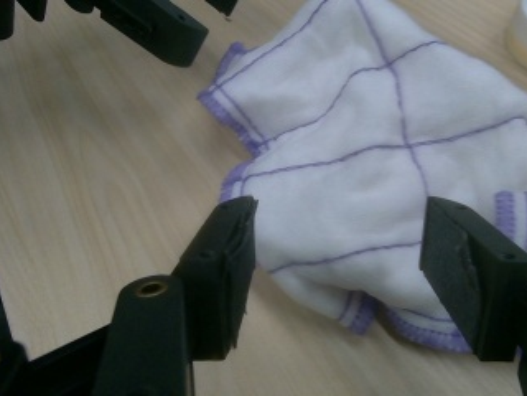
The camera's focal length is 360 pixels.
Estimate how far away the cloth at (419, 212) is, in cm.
15.6
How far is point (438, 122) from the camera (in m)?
0.156
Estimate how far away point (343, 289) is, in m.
0.146
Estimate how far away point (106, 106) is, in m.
0.226
